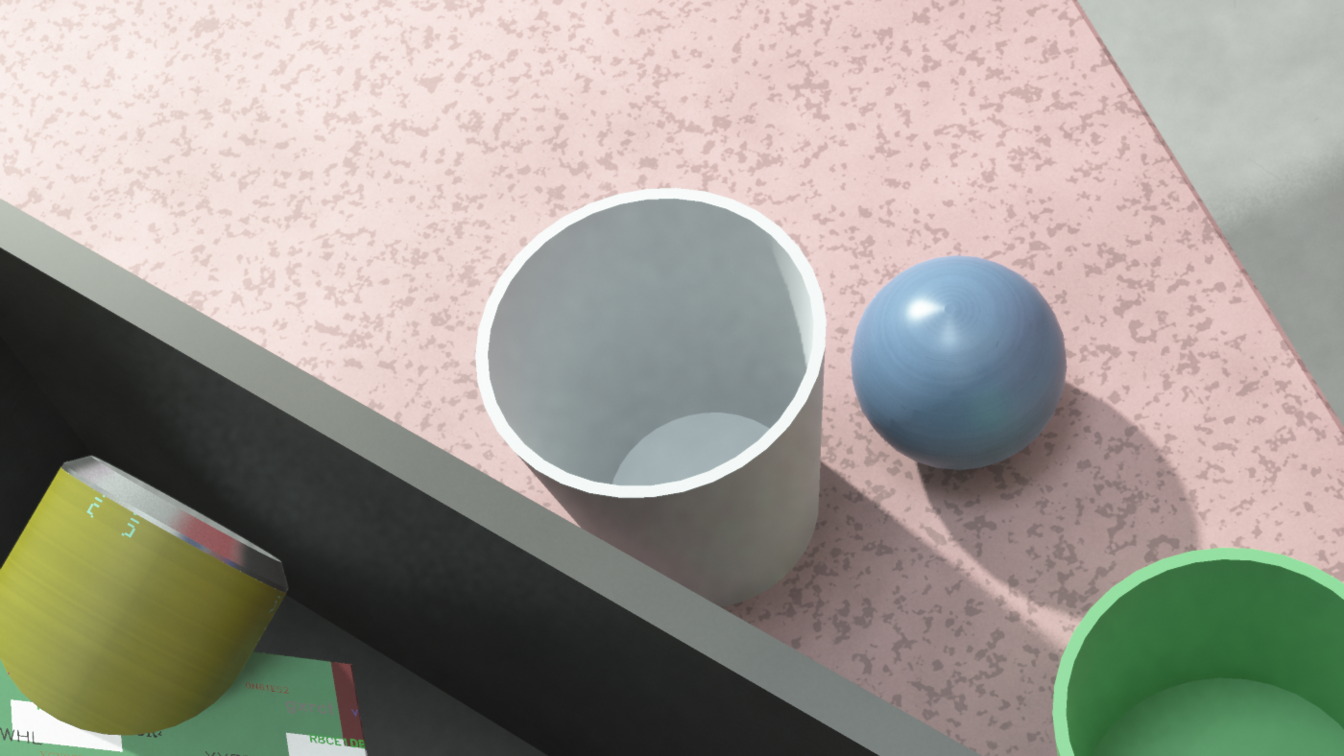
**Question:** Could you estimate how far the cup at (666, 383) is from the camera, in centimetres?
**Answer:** 73.1 cm

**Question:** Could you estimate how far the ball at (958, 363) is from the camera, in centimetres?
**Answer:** 68.1 cm

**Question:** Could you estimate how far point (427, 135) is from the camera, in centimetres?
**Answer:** 81.0 cm

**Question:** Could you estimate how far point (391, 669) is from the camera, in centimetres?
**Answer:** 72.2 cm

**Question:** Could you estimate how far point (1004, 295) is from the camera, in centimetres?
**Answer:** 68.9 cm

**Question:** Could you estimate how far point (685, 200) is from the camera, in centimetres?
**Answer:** 67.0 cm

